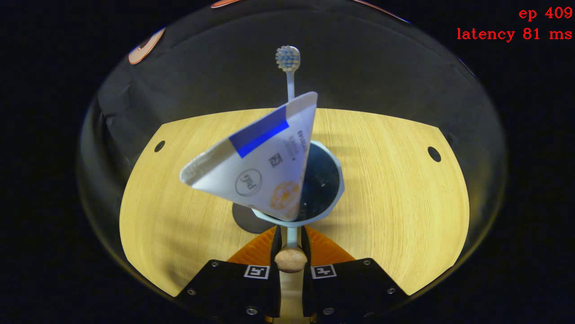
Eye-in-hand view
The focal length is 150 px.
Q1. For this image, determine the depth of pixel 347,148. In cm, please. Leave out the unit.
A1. 23.2

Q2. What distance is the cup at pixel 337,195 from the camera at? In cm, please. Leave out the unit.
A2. 9.9

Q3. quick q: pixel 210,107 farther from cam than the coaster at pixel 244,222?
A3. yes

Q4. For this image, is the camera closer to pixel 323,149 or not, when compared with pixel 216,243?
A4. yes

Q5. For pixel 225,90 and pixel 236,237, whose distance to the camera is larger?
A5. pixel 225,90

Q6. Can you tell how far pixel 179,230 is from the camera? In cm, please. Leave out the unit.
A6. 17.6

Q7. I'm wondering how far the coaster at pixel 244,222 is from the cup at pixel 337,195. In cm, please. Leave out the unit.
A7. 14.3

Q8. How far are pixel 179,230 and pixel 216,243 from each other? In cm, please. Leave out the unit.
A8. 9.0

